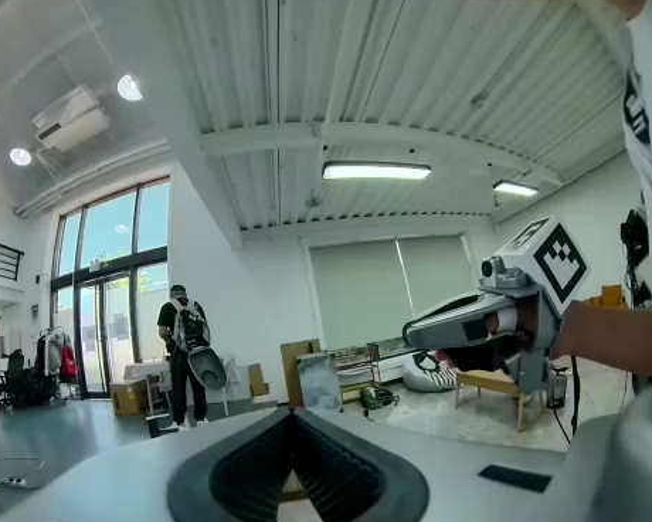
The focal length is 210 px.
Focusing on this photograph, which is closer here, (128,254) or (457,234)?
(128,254)

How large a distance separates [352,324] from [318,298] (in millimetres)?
708

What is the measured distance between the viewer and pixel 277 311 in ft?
10.272

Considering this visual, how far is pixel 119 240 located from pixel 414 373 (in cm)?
587.5

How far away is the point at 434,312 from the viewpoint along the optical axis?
0.751 feet

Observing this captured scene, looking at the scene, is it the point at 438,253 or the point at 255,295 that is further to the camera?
the point at 438,253

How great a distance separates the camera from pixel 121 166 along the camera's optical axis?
10.742ft

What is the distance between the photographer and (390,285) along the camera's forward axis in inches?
150.41

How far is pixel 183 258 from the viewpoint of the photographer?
3033 mm

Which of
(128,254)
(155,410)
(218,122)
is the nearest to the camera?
(218,122)

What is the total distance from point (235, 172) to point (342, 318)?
8.450ft

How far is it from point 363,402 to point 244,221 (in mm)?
3101

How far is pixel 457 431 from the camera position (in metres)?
1.444

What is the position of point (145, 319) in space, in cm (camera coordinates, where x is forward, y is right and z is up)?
(288.4, -318.7, -92.7)

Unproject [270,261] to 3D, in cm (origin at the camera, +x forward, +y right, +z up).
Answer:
(335.1, -89.0, 0.2)

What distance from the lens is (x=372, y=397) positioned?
2342 millimetres

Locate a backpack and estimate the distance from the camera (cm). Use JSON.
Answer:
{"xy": [190, 325], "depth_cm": 169.4}

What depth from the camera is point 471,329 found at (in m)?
0.175
